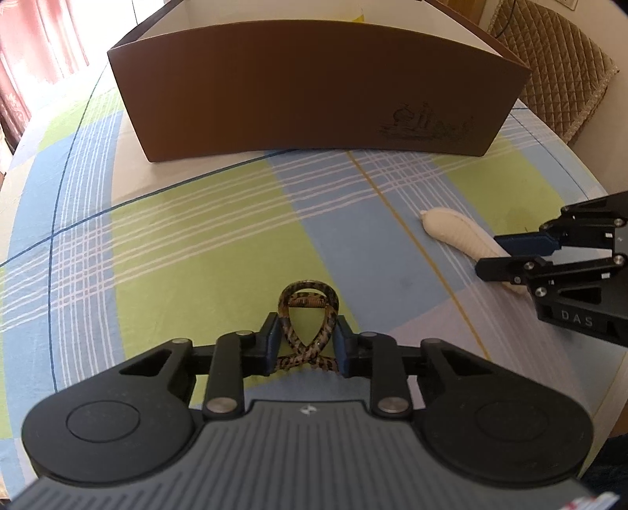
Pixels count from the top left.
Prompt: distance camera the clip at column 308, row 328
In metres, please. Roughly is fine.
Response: I'd estimate 0.16m.

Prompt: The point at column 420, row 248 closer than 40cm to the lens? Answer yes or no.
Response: Yes

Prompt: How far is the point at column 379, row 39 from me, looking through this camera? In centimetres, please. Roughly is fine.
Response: Somewhere near 15cm.

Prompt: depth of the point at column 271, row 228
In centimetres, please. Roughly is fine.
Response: About 20cm.

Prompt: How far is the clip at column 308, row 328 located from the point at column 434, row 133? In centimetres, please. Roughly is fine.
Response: I get 19cm.

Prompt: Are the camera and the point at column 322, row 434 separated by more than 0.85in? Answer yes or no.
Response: Yes

